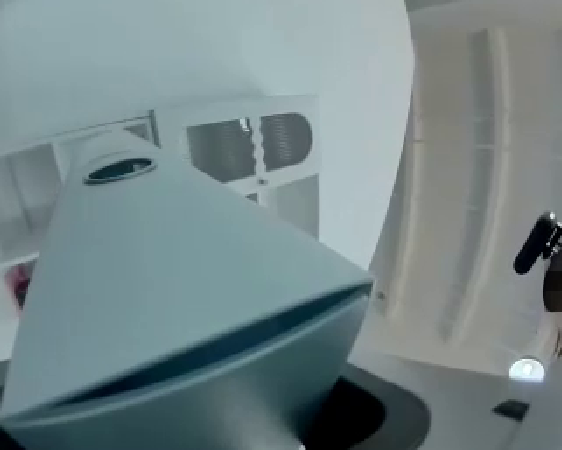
Let me know the depth of the surface at (48, 107). [meters]

0.554

The surface at (389, 179) is how far from the surface at (48, 107)? [meters]

2.302

Length of the straight line joining the surface at (219, 21) and the surface at (405, 172)? [meters]

4.920

the surface at (293, 212) or the surface at (175, 14) nearer to camera

surface at (175, 14)

What distance is the surface at (389, 179) from the camera at? [meters]

2.229

In this picture, how far from the camera is the surface at (151, 48)? [meters]

0.757

